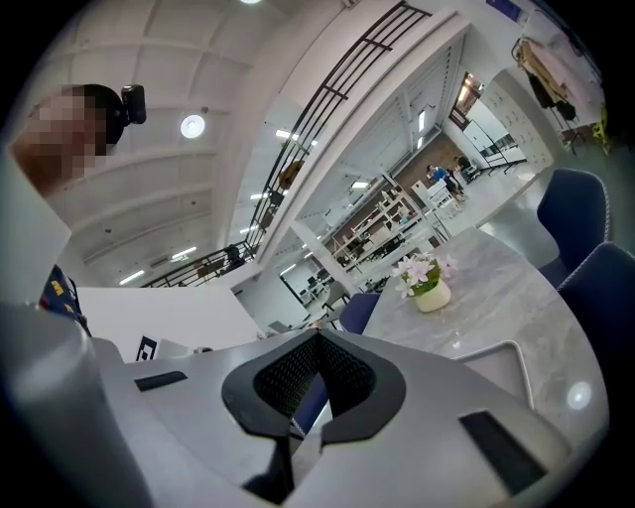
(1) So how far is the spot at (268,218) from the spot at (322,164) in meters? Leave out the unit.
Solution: 2.54
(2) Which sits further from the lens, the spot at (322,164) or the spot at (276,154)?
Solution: spot at (276,154)
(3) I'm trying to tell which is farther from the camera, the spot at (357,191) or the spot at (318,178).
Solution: spot at (357,191)
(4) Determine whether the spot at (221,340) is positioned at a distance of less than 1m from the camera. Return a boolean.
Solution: False
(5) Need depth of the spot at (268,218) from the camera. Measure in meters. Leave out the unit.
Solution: 4.40
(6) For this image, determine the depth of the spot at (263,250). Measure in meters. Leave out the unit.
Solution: 4.51
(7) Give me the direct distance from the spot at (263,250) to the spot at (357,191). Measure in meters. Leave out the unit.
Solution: 3.46
